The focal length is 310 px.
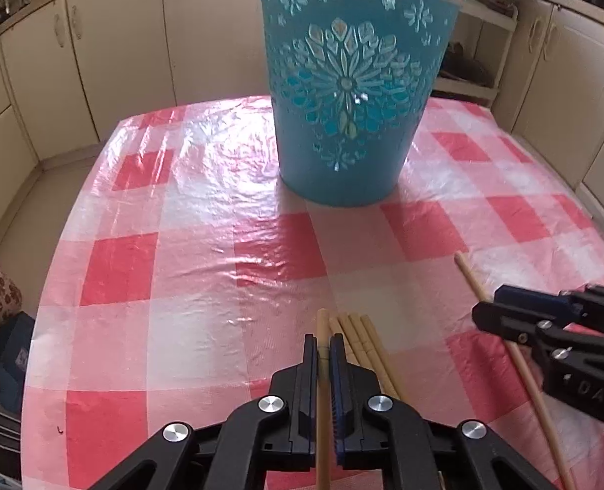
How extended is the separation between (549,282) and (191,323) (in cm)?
25.6

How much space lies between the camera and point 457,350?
0.494 feet

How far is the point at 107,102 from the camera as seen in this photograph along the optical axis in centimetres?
89.7

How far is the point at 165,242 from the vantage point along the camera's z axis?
19.7 centimetres

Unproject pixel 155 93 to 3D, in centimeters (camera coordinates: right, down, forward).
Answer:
(-54.0, -56.3, 93.0)

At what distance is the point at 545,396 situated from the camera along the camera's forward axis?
0.123m

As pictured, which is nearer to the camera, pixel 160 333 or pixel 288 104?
pixel 160 333

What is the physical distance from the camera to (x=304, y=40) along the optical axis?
0.442 ft

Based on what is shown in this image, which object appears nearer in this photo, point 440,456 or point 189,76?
point 440,456

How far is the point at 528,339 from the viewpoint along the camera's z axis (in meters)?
0.111

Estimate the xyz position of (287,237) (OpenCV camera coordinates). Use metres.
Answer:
(-0.010, -0.005, 0.204)

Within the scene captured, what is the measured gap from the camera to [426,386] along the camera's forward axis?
13.7cm

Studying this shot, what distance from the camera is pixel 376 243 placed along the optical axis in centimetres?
20.4

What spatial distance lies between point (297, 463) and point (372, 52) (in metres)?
0.170

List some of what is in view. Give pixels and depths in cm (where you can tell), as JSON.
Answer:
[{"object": "single chopstick", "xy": [321, 420]}, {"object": "teal basket", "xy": [350, 107], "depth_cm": 15.9}]

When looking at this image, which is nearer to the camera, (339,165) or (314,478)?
(314,478)

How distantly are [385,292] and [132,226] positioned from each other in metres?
0.185

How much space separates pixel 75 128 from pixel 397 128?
131.0 cm
